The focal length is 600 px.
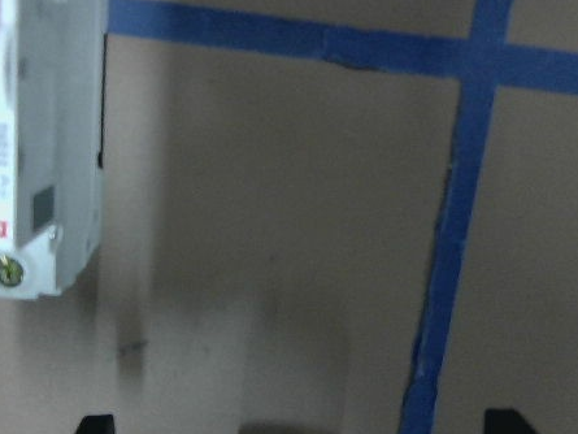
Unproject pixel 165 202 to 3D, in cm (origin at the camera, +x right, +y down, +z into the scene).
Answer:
(-3.4, -0.4, 16.3)

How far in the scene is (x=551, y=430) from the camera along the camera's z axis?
0.184 meters

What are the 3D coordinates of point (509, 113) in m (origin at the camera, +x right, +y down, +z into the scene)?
(0.058, -0.027, 0.162)

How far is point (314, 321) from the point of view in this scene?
17.2 centimetres

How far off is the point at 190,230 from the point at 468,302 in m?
0.081

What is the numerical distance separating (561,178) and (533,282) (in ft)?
0.098

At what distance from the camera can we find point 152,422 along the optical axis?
0.580ft

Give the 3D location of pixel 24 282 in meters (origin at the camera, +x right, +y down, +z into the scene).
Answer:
(-0.055, 0.014, 0.122)

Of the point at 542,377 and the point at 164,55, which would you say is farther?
the point at 542,377

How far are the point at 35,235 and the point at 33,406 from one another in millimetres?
79

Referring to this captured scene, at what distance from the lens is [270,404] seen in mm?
177

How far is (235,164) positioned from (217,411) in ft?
0.241

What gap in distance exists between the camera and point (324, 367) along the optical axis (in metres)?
0.176

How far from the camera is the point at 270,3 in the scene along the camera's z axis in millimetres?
153

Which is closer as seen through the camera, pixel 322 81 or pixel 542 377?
pixel 322 81

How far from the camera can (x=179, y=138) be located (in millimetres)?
159

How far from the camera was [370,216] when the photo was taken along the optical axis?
166 millimetres

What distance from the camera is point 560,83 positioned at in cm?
16.2

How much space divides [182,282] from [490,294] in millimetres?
87

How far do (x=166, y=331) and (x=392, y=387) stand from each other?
0.221ft
